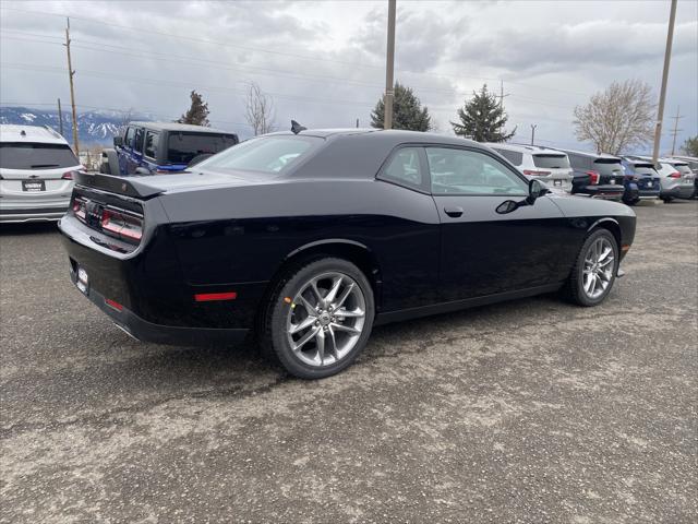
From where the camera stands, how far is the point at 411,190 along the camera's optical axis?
3451 millimetres

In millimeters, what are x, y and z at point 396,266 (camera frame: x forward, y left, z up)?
(3332, -299, -31)

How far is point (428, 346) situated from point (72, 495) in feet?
7.74

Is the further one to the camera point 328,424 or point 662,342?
point 662,342

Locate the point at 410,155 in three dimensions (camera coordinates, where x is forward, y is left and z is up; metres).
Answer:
(3.56, -0.42, 0.72)

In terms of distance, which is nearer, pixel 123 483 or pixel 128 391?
pixel 123 483

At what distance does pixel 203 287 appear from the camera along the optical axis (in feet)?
8.69

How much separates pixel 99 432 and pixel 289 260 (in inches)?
49.4

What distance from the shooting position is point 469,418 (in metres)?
2.74

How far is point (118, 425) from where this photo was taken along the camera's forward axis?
2.56 metres

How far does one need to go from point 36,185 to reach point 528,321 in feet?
23.0

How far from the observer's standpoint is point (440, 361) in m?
3.46

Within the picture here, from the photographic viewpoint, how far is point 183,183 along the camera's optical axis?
2.85 m

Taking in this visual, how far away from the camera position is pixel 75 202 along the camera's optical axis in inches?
136

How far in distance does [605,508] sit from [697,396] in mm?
1458

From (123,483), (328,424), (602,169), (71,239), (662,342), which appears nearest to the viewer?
(123,483)

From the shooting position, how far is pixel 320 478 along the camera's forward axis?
2201mm

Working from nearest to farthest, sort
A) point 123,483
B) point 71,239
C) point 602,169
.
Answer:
point 123,483 → point 71,239 → point 602,169

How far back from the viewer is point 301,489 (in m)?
2.13

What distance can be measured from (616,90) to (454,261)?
56601 millimetres

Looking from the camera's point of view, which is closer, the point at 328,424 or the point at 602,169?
the point at 328,424

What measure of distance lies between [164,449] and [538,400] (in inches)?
78.3

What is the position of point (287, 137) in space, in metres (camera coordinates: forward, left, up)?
(3.77, 0.44, 0.89)
